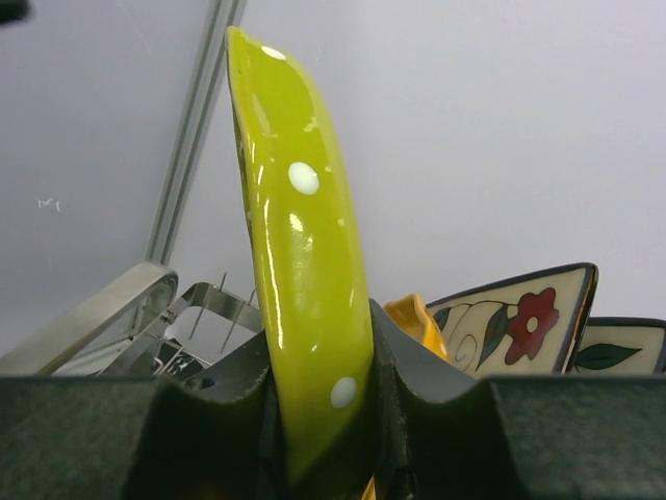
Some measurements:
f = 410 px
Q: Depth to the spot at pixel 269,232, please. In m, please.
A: 0.085
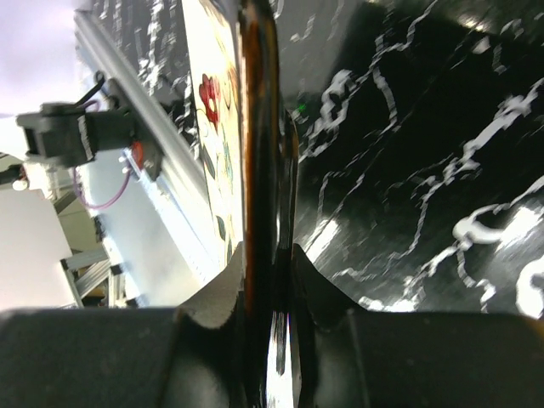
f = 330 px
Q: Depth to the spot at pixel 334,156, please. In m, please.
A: 0.258
